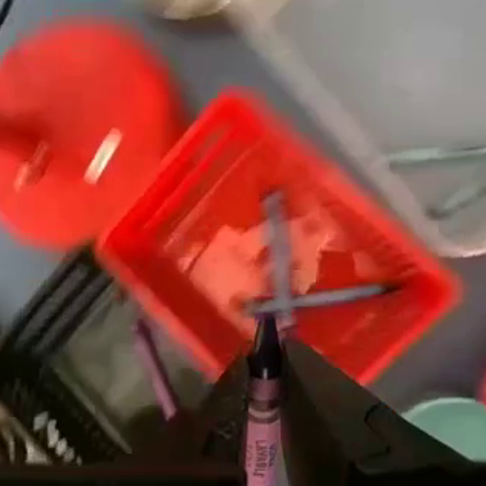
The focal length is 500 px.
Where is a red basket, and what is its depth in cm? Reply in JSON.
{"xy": [184, 252], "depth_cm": 31.7}
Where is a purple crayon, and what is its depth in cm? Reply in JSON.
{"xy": [262, 436], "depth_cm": 9.4}
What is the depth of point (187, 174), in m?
0.281
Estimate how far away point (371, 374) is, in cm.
24.0
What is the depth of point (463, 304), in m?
0.280
